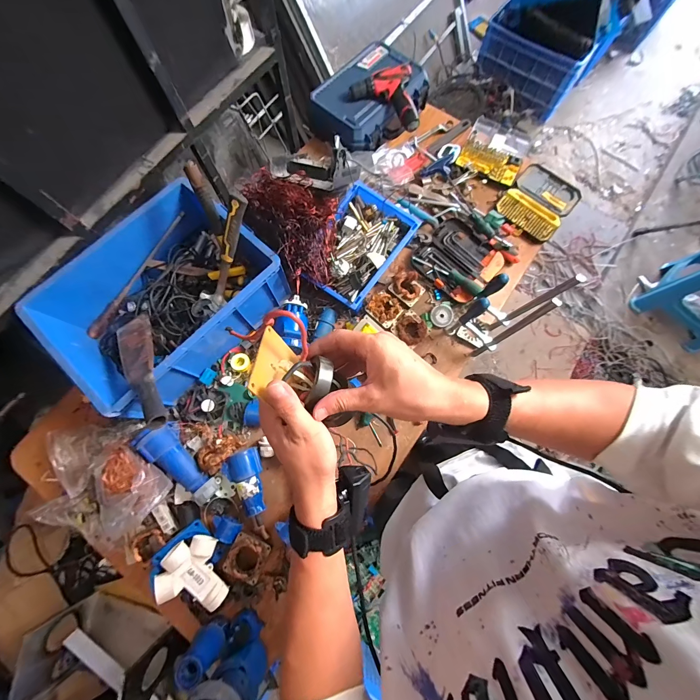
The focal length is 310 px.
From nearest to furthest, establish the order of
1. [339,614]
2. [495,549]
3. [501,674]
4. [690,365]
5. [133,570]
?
[501,674] < [339,614] < [495,549] < [133,570] < [690,365]

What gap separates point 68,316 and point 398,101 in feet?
3.562

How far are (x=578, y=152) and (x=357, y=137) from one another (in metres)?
1.972

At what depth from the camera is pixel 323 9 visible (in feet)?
4.798

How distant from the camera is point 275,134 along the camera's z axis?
1.345m

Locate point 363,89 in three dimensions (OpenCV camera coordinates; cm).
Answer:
(4.2, -78.5, 93.2)

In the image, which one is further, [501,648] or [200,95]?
[200,95]

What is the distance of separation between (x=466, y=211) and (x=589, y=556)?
2.994 feet

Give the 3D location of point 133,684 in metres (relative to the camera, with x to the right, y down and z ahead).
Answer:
(-0.492, 0.760, 0.704)

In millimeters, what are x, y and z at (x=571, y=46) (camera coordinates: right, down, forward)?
(1281, -1758, 1792)

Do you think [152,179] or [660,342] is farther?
[660,342]

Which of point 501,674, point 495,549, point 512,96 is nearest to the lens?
point 501,674

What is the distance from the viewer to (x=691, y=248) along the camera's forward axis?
1.889 meters

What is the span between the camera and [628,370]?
1589 millimetres

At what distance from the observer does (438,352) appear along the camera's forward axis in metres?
0.845

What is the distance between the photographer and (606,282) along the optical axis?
1.767 meters

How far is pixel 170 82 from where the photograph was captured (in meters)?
0.715

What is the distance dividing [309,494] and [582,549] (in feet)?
0.760

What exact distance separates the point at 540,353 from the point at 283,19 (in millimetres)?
1961

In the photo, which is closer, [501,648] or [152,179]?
[501,648]

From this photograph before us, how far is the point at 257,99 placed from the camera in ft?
3.814

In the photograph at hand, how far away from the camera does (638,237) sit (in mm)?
1896

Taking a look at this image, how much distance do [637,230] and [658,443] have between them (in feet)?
7.643
